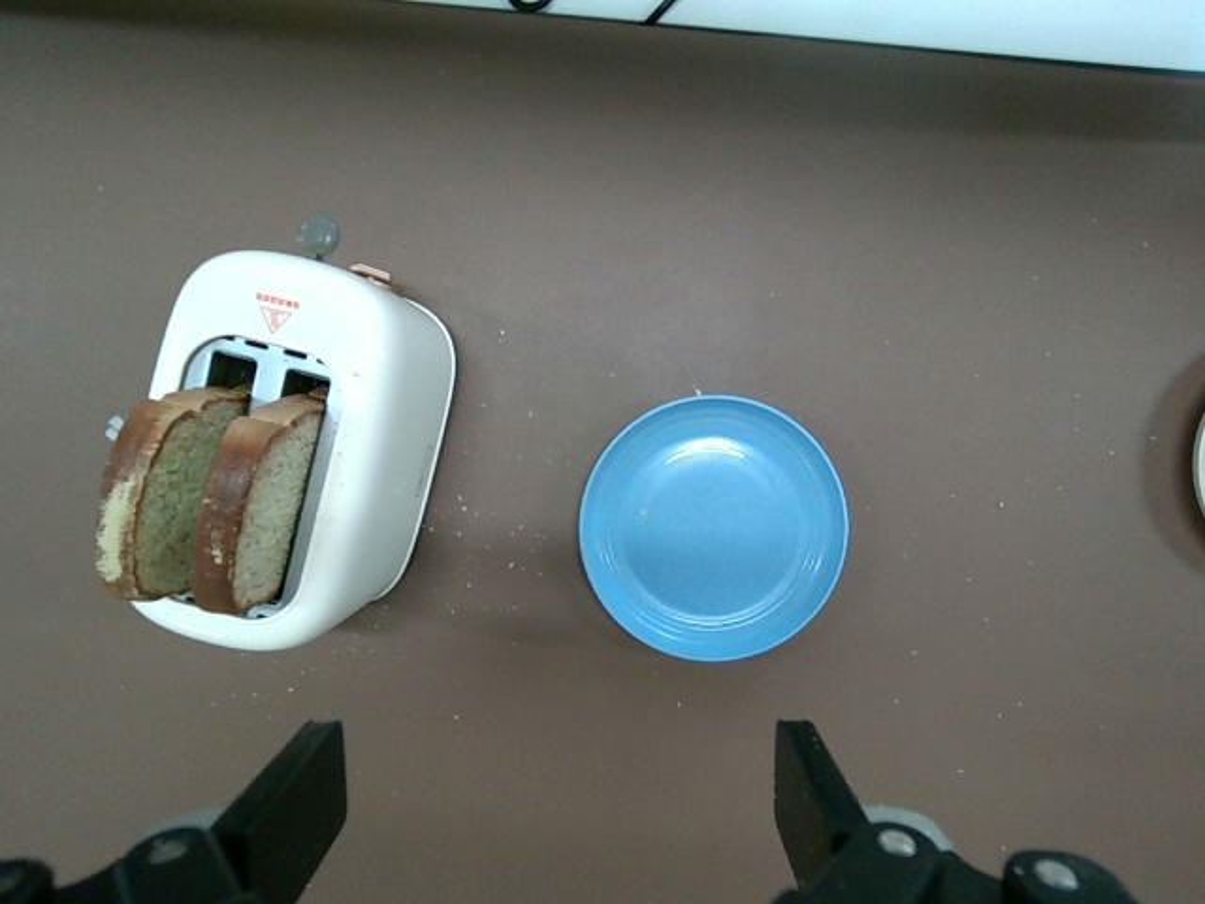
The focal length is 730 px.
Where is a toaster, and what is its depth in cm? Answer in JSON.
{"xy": [287, 324], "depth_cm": 39.1}
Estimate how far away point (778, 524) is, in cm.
54.8
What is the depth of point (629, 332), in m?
0.551
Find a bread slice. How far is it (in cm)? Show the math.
Location: (164, 447)
Endpoints: (124, 597), (191, 391)
Size in pixels = √((191 − 124)² + (597 − 391)²) = 217 px
Actual size ≈ 10.3 cm
Depth = focal length × actual size / size in pixels = 730 × 10.3 / 217 = 34.6 cm
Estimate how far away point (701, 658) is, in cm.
54.0
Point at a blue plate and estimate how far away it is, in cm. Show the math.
Location: (712, 528)
Endpoints: (580, 528), (848, 528)
Size in pixels = 848 − 580 = 268 px
Actual size ≈ 19.6 cm
Depth = focal length × actual size / size in pixels = 730 × 19.6 / 268 = 53.4 cm
